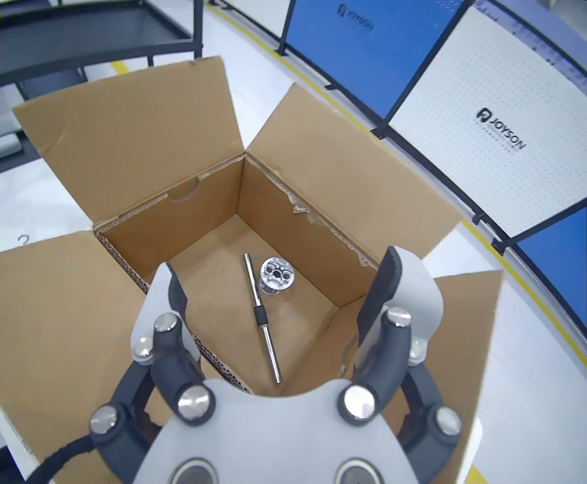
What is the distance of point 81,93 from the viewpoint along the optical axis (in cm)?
18.4

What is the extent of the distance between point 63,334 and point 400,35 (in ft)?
7.659

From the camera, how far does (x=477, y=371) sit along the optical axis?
0.463 feet

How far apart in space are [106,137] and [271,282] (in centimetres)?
27.4

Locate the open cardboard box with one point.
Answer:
(184, 220)

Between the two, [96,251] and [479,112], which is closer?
[96,251]

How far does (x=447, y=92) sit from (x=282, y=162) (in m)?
2.041

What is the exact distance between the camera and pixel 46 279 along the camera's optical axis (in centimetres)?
17.2

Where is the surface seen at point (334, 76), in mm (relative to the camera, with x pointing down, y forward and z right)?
(-1582, 2049, 439)

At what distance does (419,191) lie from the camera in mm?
270

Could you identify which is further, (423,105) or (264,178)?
(423,105)

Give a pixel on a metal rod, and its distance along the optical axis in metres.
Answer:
[262,319], 0.360 metres

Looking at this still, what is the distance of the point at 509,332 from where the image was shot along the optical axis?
1388 mm

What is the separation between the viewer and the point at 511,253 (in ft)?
5.882

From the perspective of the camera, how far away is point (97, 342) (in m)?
0.169

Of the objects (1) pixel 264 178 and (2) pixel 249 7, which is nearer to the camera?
(1) pixel 264 178

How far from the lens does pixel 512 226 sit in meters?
1.734

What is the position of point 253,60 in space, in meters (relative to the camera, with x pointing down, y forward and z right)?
(-1.714, 2.007, -0.323)

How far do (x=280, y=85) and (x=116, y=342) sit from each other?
2.260m
